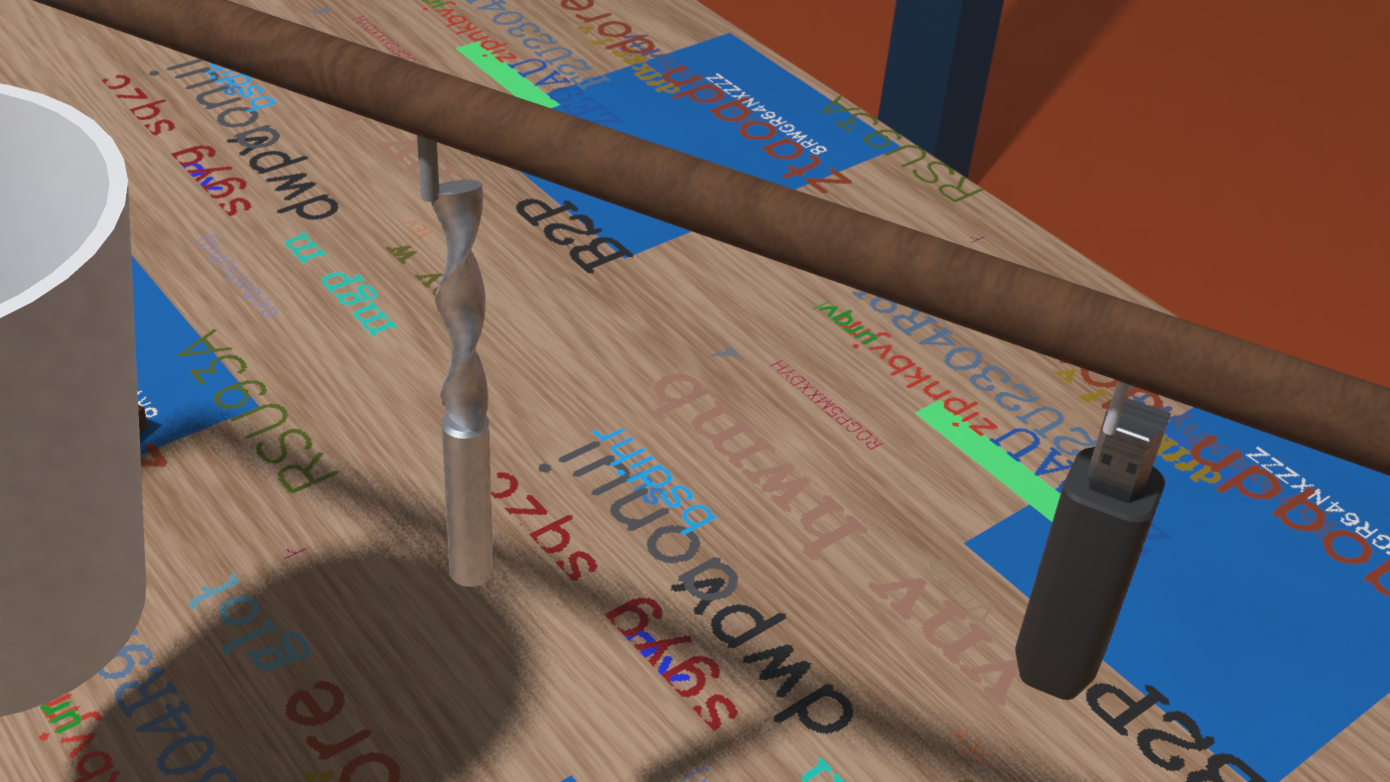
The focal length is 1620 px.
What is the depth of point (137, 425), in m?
0.308
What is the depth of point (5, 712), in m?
0.312
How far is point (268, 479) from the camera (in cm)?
47.3
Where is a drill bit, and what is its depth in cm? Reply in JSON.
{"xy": [465, 388], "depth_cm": 28.0}
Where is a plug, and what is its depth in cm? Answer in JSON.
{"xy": [1091, 554], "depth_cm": 22.9}
